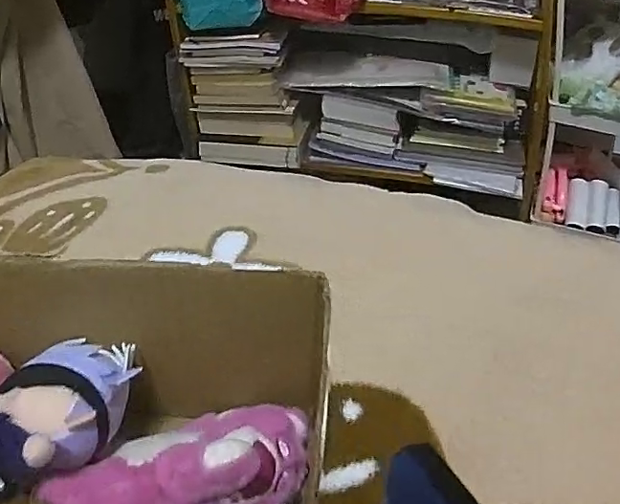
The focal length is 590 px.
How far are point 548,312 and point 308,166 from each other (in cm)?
82.3

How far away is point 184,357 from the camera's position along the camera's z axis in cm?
26.3

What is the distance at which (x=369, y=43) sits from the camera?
3.539 feet

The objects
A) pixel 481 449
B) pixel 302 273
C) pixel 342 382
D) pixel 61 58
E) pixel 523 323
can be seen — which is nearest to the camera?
pixel 302 273

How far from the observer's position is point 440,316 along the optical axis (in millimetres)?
372

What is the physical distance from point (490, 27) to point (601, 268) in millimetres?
711

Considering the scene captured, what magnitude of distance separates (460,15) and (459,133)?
237 mm

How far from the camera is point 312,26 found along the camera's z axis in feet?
3.468

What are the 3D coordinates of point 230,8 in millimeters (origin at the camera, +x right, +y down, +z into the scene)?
(-120, -427, 967)

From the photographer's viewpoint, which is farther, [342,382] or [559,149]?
[559,149]

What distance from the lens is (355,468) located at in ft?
0.939

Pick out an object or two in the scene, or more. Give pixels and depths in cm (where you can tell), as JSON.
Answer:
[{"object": "open cardboard box", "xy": [317, 332]}, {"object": "pink plush", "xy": [188, 475], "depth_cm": 21.5}, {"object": "purple-haired doll", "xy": [62, 399], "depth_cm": 21.4}]

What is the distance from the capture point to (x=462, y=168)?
1.109 metres

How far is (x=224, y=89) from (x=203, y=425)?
0.921 metres

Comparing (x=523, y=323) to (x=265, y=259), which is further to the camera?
(x=265, y=259)

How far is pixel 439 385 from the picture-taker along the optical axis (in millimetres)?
328

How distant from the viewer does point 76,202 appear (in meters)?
0.509

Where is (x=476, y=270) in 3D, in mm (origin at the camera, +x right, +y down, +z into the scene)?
(120, 12, 412)
